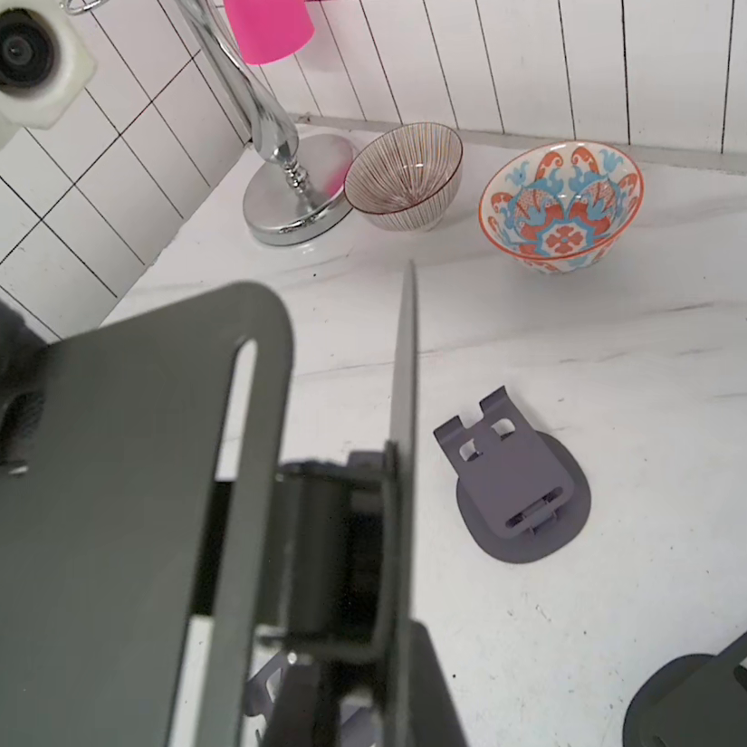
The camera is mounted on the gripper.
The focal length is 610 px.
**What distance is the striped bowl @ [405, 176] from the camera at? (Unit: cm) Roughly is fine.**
~59 centimetres

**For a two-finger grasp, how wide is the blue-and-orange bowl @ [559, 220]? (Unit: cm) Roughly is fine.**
~11 centimetres

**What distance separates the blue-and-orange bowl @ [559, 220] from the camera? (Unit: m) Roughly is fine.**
~0.50 metres

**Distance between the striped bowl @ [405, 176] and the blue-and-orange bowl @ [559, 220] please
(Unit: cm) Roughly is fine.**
~16 centimetres

